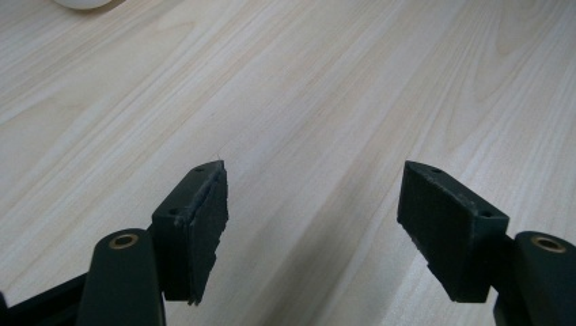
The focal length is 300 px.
the surface at (19, 68) distance from viewpoint ... 166 millimetres
depth separation the surface at (410, 302) to the surface at (462, 140) ... 33 millimetres
range the surface at (410, 302) to the surface at (175, 174) ... 121 millimetres
the surface at (204, 52) distance from lens ... 175 millimetres
depth at the surface at (292, 82) ... 169 millimetres
